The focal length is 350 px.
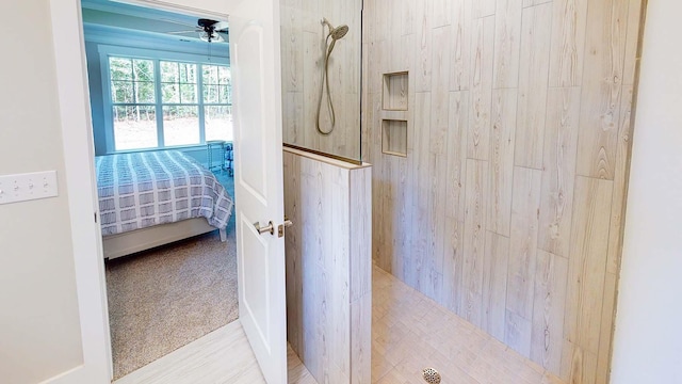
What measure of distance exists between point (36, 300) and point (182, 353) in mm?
818

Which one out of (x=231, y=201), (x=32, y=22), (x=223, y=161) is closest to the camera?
(x=32, y=22)

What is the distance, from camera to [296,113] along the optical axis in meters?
2.29

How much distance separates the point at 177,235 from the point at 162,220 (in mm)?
291

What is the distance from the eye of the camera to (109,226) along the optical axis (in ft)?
9.85

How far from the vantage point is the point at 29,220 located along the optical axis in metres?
1.53

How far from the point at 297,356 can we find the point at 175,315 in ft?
3.26

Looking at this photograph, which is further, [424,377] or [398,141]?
[398,141]

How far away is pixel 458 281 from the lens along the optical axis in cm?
240

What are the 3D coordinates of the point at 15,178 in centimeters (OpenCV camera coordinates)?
(-138, -6, 147)

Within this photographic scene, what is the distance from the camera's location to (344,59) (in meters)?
2.41

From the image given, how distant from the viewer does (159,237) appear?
3396 mm

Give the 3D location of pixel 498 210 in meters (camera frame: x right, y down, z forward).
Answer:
(0.96, 0.11, 2.10)

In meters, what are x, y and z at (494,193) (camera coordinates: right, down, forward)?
(0.94, 0.01, 2.11)

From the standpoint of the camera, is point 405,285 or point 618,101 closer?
point 618,101

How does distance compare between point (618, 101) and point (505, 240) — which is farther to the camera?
point (505, 240)

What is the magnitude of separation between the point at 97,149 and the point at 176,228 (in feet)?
11.7

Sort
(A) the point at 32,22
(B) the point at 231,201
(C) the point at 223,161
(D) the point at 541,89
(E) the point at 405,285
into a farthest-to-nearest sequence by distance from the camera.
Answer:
(C) the point at 223,161
(B) the point at 231,201
(E) the point at 405,285
(D) the point at 541,89
(A) the point at 32,22

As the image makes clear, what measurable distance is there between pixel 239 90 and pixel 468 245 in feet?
5.69

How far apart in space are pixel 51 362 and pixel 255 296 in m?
0.98

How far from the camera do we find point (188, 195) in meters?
3.46

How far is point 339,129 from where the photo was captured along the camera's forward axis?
2.26 metres

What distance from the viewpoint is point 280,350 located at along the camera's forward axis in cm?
164
